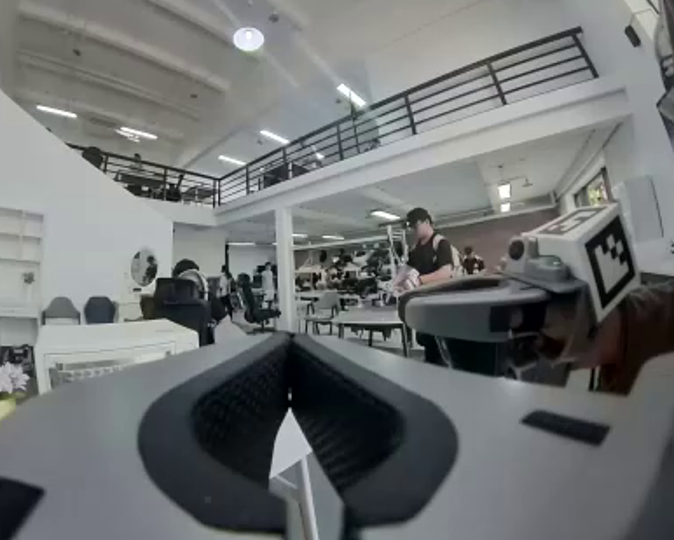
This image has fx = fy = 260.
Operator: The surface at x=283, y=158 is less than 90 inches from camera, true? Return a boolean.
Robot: false
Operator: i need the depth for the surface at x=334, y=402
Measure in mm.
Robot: Maybe 91 millimeters.
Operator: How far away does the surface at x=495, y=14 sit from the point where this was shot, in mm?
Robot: Estimated at 2623 millimeters.
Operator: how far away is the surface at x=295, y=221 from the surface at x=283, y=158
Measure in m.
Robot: About 1.382 meters, straight-line.
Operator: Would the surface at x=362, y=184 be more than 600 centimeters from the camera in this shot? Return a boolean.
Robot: false
